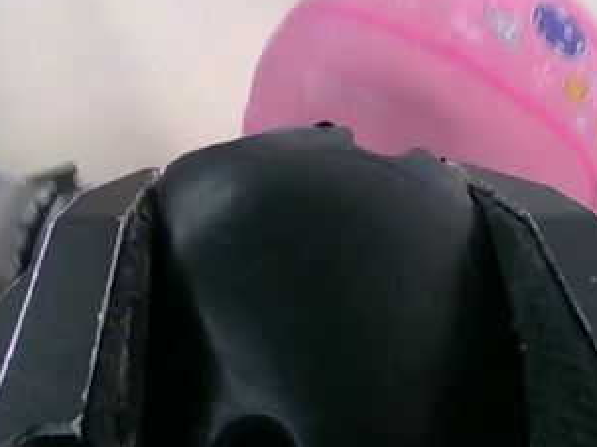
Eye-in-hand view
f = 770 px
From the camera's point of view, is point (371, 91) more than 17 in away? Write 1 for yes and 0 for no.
0

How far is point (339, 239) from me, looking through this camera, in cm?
7.6 cm

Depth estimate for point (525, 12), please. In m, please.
0.312 m

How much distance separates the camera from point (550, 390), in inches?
2.8 in

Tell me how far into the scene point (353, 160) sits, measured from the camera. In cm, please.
8.3 cm

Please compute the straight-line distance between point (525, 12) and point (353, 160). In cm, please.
25.6 cm

